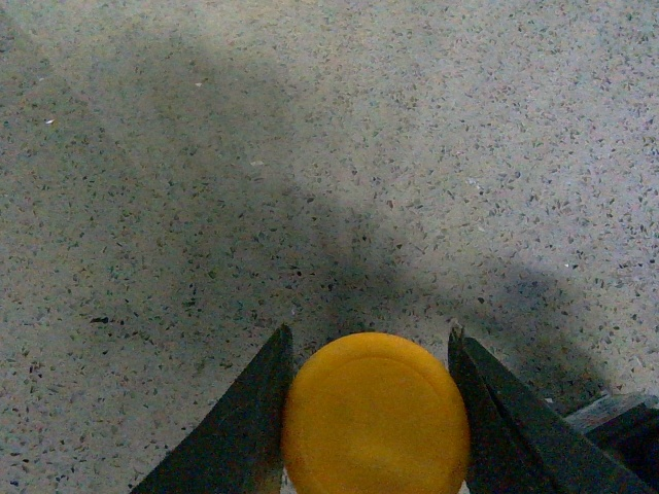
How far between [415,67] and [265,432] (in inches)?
7.68

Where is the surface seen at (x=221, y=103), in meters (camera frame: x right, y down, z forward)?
(-0.053, -0.074, 0.204)

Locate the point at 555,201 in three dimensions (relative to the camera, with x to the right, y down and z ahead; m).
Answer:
(0.099, -0.023, 0.178)

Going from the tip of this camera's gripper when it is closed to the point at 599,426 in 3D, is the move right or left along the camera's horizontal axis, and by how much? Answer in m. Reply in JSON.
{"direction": "right", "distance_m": 0.068}

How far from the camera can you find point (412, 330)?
0.158 metres

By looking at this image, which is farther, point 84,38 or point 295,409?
point 84,38

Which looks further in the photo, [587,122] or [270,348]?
[587,122]

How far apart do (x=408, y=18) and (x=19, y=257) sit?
22.5 centimetres

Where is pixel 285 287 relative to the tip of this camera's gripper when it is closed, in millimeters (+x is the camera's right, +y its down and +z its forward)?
(-26, -7, 64)

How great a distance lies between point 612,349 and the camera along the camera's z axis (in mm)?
153

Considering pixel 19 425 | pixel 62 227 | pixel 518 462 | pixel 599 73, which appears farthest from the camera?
pixel 599 73

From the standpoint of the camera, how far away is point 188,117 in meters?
0.201

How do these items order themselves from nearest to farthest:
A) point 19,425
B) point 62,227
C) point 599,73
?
1. point 19,425
2. point 62,227
3. point 599,73

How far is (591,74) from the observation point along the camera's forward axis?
0.675 ft

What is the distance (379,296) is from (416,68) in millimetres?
124

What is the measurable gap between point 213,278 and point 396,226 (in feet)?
0.260

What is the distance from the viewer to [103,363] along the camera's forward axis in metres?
0.156

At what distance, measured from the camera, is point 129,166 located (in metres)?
0.190

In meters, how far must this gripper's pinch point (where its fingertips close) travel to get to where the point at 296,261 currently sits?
0.074

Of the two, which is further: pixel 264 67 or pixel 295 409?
pixel 264 67

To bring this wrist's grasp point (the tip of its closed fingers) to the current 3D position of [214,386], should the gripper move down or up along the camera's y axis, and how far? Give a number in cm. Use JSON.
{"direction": "down", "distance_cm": 2.8}

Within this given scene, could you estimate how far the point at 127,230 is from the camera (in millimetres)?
177

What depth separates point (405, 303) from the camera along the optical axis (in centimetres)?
16.2

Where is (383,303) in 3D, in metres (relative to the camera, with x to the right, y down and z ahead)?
(0.021, 0.020, 0.162)

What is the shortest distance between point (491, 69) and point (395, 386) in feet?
0.619

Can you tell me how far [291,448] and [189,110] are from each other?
17.5 cm

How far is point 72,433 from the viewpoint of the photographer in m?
0.147
